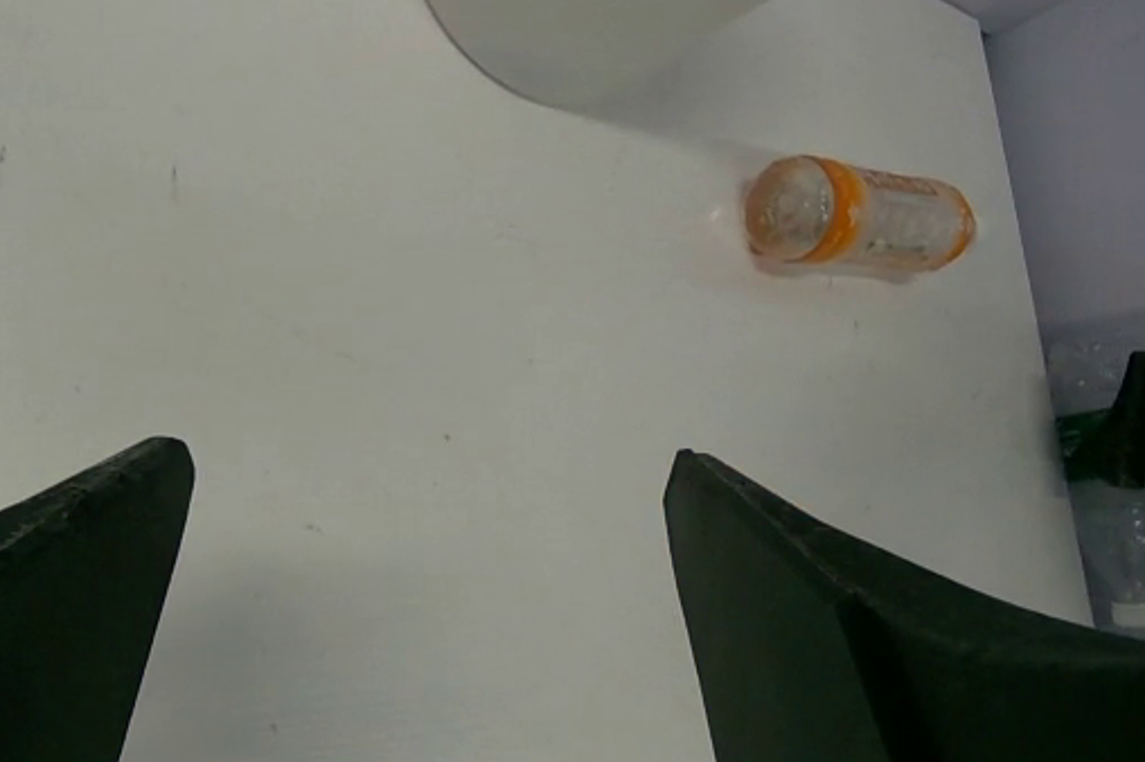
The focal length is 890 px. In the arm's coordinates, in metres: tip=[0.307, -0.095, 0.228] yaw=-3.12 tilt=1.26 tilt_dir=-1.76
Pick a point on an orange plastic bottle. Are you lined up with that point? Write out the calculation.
Orange plastic bottle: at (817, 210)
Spot straight below the gripper: (121, 560)
Gap right in the image ≈ 0.351 m
Gap up in the image ≈ 0.217 m
Image right, in the arm's axes = (cos(yaw), sin(yaw)) = (cos(-3.12), sin(-3.12)) = (-1.000, -0.022)
Image up, in the arm's axes = (-sin(yaw), cos(yaw)) = (0.022, -1.000)
Move = gap right * image right + gap up * image up = 0.351 * (-1.000, -0.022) + 0.217 * (0.022, -1.000) = (-0.346, -0.225) m
Target = tip + move = (0.307, -0.095) + (-0.346, -0.225) = (-0.039, -0.320) m
Length of the move = sqrt((-0.346)^2 + (-0.225)^2) = 0.413 m
Lined up (within 0.02 m)? 0.413 >= 0.02, so no
